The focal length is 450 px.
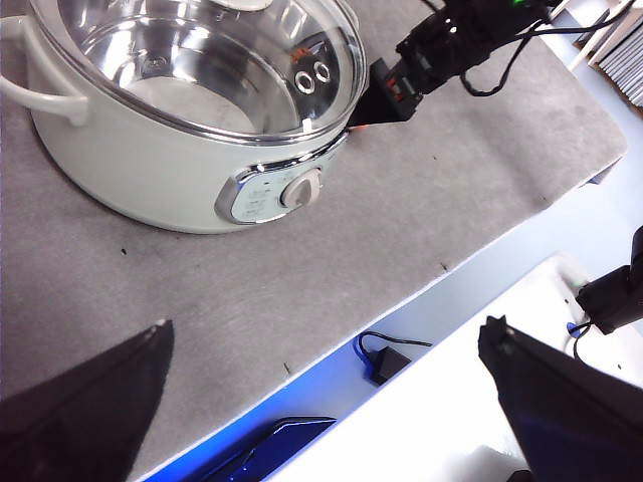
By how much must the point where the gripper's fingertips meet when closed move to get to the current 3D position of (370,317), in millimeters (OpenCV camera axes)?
(39, 46, 300)

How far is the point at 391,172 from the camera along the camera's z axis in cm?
54.5

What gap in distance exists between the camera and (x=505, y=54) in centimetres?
82.5

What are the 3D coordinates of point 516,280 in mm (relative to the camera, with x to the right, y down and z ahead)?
(222, 46, 540)

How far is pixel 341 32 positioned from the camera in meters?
0.397

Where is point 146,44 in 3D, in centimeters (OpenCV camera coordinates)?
(-16.4, -17.7, 41.2)

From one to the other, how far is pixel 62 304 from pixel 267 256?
0.164 m

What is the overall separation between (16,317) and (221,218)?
0.151 m

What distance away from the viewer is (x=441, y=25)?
0.388 m

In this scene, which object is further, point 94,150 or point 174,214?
point 174,214

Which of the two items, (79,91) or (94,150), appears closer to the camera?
(79,91)

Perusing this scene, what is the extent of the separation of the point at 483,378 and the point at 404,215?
0.625ft

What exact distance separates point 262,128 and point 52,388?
40.7 centimetres

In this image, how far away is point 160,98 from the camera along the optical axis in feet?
1.442

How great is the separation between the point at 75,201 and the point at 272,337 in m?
0.191

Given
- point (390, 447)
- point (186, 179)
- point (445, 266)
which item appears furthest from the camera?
point (445, 266)

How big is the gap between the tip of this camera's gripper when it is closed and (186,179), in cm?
20.3

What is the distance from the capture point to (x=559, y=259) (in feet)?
1.934

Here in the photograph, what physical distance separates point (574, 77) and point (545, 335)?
0.646 m

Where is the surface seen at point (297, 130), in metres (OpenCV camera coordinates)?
(-0.021, -0.076, 0.309)

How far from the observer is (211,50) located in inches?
17.52

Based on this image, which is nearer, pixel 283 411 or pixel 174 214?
pixel 283 411

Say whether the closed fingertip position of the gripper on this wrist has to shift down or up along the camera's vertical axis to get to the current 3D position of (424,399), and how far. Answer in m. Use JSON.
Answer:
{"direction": "down", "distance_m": 0.114}

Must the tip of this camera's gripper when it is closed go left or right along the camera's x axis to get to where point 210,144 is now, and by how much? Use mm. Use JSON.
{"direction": "left", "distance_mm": 71}

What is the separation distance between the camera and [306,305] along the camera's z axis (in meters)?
0.409

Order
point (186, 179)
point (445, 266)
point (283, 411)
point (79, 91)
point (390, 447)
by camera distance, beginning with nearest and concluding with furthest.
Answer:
point (390, 447) → point (283, 411) → point (79, 91) → point (186, 179) → point (445, 266)

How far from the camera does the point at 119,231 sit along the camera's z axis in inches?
14.42
